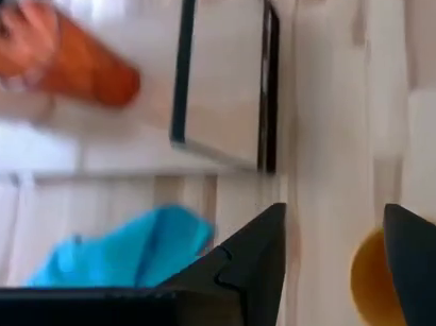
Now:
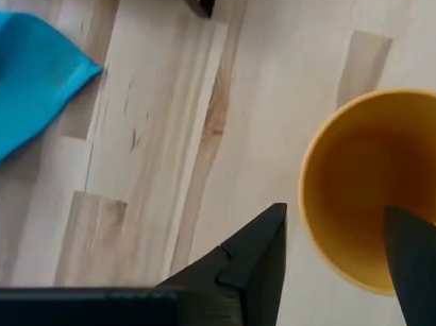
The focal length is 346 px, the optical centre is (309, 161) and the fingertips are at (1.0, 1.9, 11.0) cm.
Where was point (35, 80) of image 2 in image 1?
[177, 245]
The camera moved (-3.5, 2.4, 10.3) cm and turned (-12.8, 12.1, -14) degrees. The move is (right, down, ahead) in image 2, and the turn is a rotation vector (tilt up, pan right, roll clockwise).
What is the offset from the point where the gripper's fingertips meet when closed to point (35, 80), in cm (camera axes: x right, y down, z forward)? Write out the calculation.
Same point in image 1: (177, 245)
Lens distortion: small
With the camera's turn undone = (177, 245) rotated by (12.8, -12.1, 14) degrees = (80, 125)
Parallax in x = 80 − 35 = 45 px
Pixels from centre = 80 − 309 = -229 px
Depth = (focal length × move right − pixels from centre × move ahead) / parallax = (346 × (-3.5) − (-229) × 10.3) / 45 = (-1211 − (-2358.7)) / 45 = 1147.7 / 45 = 25.5 cm
Right of the camera ≈ -20.5 cm
Down from the camera ≈ -6.1 cm
Offset = (right, down, depth) − fingertips = (-20.5, -6.1, 25.5) − (1.0, 1.9, 11.0) = (-21.5, -8.0, 14.5) cm
Between the fingers? no
